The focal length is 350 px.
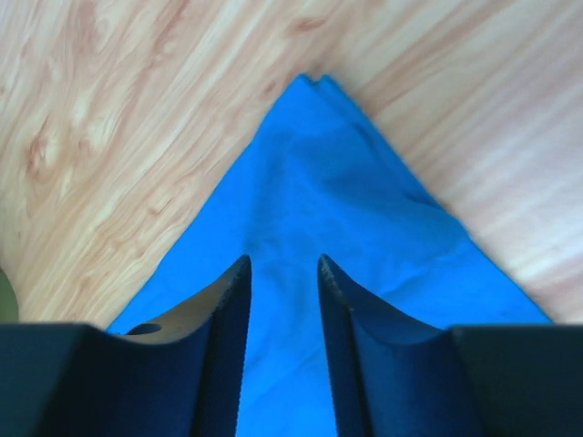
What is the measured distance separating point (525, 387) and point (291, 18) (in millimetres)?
196

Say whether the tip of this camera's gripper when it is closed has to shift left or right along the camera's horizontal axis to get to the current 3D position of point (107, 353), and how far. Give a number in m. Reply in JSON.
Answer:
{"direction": "left", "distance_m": 0.019}

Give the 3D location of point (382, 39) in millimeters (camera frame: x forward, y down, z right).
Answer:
(171, -87, 46)

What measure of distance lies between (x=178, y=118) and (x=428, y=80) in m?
0.149

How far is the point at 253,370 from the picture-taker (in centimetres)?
24.8

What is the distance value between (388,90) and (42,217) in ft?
0.989

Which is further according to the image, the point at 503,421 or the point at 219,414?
the point at 219,414

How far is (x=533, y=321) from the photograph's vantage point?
0.572 feet

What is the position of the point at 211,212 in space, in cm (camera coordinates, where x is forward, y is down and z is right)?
(23.0, -0.3, -4.9)

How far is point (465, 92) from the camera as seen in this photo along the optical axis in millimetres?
163

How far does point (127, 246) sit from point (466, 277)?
0.237 m

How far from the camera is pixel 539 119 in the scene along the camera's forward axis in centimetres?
15.5

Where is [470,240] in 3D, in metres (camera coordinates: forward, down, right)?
(0.177, 0.012, 0.092)

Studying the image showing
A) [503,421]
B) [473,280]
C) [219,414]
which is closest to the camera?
[503,421]

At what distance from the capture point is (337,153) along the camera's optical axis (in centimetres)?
18.6

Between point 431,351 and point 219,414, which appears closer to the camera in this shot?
point 431,351

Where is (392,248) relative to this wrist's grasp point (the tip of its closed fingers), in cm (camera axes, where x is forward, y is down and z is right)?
(4.2, -0.3, 5.8)

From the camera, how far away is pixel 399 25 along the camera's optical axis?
0.167 meters

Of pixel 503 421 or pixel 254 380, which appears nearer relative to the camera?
pixel 503 421

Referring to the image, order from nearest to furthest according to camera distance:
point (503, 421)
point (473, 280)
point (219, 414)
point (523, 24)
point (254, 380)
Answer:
point (503, 421)
point (219, 414)
point (523, 24)
point (473, 280)
point (254, 380)

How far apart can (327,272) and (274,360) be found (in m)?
0.145

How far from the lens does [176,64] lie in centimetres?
21.7

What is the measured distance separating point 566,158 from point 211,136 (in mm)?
185

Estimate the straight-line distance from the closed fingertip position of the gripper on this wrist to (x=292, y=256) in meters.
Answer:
0.066

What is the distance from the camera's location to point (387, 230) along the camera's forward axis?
0.189 m

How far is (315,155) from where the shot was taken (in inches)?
7.49

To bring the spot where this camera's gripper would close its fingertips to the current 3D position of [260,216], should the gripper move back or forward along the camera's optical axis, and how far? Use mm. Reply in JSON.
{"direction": "forward", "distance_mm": 65}
